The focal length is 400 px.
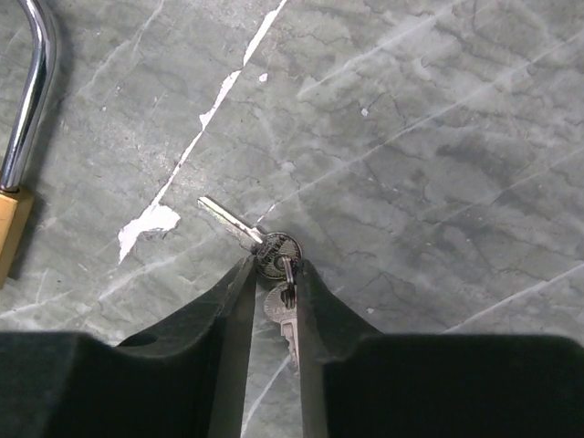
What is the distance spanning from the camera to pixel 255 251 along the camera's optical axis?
6.00 inches

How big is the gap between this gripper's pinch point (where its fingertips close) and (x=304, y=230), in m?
0.02

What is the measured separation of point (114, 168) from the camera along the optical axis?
0.15m

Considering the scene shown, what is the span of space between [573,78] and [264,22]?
10.2 cm

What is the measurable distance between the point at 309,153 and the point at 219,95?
37 mm

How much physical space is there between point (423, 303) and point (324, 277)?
4.0cm

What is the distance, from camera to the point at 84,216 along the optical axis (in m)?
0.15

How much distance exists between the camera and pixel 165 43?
0.13 m

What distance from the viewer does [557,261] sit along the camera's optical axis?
0.14m

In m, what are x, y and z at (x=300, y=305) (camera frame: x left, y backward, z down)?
(-0.002, -0.096, 0.021)

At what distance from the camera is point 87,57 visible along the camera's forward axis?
0.14m

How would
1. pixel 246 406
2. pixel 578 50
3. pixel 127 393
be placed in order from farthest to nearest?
pixel 578 50 > pixel 246 406 > pixel 127 393

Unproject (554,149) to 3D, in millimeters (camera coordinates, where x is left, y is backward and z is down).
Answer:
(-89, -134, -24)

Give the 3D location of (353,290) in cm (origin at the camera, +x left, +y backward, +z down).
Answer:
(-2.4, -15.4, 2.8)

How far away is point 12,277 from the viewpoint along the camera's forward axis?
0.17 metres

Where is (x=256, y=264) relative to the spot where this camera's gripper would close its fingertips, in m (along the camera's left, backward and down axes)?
(0.006, 0.008, -0.002)

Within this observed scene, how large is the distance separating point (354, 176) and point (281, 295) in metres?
0.05

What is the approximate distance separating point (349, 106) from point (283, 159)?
0.03 meters

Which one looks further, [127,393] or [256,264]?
[256,264]

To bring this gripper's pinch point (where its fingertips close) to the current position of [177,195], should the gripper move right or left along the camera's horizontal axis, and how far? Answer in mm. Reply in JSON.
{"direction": "left", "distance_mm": 37}

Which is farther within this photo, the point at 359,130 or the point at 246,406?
the point at 359,130

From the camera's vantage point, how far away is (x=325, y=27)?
12.9 cm

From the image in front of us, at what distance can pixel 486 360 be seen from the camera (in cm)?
3.2

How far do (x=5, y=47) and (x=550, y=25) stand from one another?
184 mm

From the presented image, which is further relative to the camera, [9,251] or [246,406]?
[9,251]

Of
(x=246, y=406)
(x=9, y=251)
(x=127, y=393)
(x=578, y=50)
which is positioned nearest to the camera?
(x=127, y=393)

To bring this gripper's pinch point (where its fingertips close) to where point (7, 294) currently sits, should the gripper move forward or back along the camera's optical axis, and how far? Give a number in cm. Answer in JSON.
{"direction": "forward", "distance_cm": 1.8}
